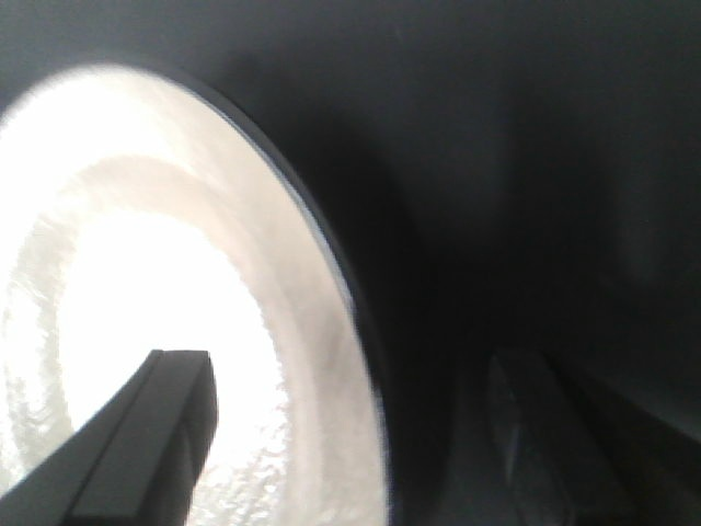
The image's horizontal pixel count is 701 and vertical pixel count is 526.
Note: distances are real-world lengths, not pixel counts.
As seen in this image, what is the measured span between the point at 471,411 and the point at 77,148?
158 mm

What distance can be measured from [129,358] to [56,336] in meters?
0.047

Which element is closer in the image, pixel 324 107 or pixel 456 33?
pixel 456 33

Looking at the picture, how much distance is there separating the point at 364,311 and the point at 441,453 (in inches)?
1.80

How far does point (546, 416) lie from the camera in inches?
3.36

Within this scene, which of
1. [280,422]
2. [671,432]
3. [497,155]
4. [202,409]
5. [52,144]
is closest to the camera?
[671,432]

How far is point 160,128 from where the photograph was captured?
0.168m

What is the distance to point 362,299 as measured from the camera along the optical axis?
0.157 metres

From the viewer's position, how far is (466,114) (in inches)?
5.66

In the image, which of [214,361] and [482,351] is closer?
[482,351]

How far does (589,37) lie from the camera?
0.128 meters

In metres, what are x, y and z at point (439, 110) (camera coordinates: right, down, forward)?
(0.024, -0.037, 0.148)

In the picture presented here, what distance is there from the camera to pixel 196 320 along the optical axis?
0.605 ft

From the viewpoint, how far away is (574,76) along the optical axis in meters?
0.130

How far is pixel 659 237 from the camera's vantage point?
0.121 meters

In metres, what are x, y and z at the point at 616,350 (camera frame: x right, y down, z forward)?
(0.062, 0.025, 0.128)

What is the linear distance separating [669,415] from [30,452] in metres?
0.242

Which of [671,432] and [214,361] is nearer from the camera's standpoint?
[671,432]

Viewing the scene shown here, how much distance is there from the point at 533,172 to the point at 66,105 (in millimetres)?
153

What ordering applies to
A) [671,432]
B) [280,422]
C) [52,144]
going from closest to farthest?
[671,432] → [280,422] → [52,144]

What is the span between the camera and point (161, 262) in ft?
0.631

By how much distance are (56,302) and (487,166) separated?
186 mm

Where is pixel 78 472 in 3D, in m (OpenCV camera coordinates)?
(-0.039, 0.033, 0.079)
